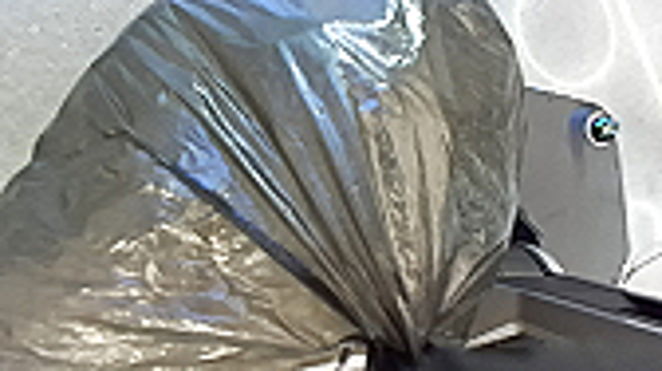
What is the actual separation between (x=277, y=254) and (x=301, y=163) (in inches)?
1.32

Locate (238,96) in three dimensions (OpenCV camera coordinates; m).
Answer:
(-0.036, -0.034, 0.138)

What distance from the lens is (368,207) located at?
125mm

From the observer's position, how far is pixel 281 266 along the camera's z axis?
0.126 metres

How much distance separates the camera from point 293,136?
13.1cm

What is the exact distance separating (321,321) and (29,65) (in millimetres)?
734

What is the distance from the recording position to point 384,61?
141 mm

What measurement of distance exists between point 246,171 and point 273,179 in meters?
0.011

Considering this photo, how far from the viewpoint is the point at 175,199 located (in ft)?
0.433

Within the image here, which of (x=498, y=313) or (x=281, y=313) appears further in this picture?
(x=498, y=313)

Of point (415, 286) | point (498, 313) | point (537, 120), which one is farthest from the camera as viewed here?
point (537, 120)

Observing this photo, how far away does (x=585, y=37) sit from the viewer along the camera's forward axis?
976 millimetres

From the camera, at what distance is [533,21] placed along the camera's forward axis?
946 millimetres

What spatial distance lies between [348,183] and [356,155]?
0.41 inches

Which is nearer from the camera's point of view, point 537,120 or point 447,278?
point 447,278

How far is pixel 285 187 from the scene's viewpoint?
5.07 inches

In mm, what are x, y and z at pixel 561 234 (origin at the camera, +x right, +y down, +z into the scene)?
(341, 73, 529)
